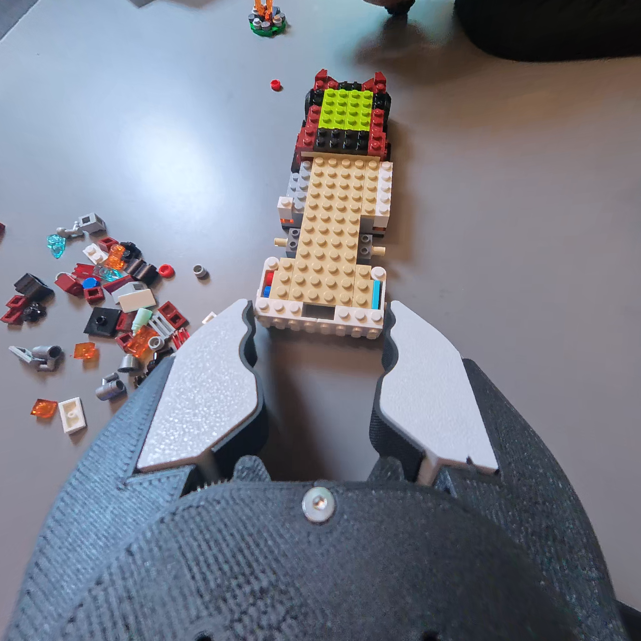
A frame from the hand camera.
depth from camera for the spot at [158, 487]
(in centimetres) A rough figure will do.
~6 centimetres
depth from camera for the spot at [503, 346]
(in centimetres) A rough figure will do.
~14 centimetres
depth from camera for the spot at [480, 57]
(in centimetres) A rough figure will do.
~22 centimetres
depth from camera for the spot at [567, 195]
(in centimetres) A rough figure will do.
~17 centimetres
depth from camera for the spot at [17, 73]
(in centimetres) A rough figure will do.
~23 centimetres
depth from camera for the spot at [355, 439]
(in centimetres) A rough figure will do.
~13 centimetres
